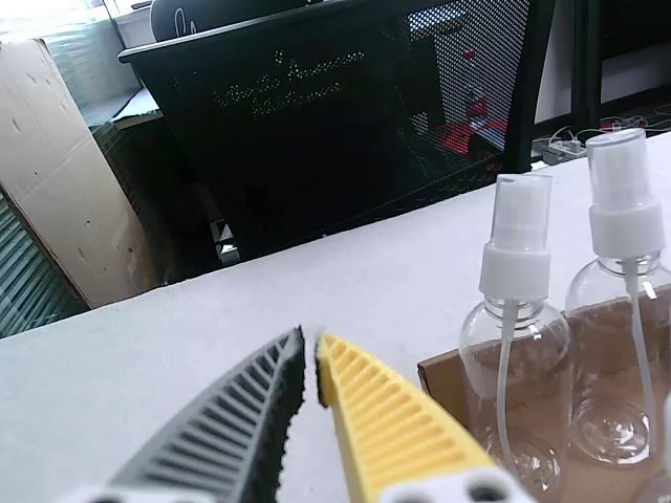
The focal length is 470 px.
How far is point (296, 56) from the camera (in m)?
0.535
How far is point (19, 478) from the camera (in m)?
0.313
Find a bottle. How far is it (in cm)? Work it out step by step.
Pixel: (516, 337)
Edges: (460, 343), (569, 335)
Size in the image = sqrt((569 - 460)^2 + (343 - 335)^2) = 109 px
True size: about 4.1 cm
Depth = focal length * true size / size in the image = 470 * 4.1 / 109 = 17.7 cm
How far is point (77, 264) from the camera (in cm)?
108.6
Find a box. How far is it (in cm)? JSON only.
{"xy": [59, 183], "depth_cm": 111.8}
